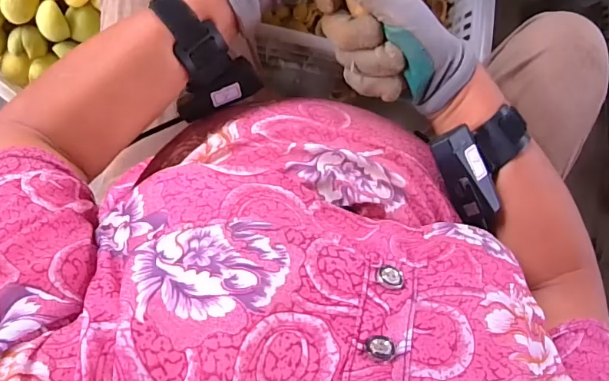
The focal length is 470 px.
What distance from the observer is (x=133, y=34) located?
0.971 ft

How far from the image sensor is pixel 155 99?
0.322 meters

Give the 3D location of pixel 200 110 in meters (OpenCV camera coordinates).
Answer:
(-0.082, -0.064, 0.367)

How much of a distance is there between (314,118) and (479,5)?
0.409m

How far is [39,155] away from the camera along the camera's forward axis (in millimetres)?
253

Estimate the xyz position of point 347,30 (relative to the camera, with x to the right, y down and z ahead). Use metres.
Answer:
(0.035, -0.117, 0.341)

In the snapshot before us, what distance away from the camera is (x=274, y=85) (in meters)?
0.845

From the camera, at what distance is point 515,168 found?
348 mm

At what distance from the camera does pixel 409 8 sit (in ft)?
1.060

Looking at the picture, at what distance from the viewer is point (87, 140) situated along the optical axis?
0.965 feet

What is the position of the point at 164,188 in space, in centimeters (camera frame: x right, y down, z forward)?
(-7.5, 0.0, 24.7)

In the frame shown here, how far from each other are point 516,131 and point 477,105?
39 millimetres

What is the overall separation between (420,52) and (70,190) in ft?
0.854

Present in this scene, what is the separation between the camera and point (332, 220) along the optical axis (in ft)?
0.926

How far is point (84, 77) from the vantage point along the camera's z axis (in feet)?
0.915
